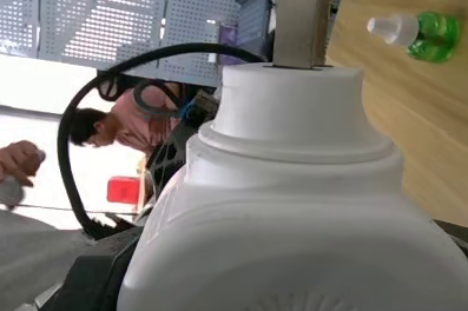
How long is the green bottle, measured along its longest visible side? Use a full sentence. In the real world, the longest dimension of the green bottle is about 3.3 inches.
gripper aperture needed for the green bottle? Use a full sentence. The real width of the green bottle is roughly 1.4 inches.
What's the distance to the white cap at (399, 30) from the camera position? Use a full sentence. The picture puts the white cap at (399, 30) at a depth of 15.7 inches.
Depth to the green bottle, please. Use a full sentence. The distance from the camera to the green bottle is 16.0 inches.
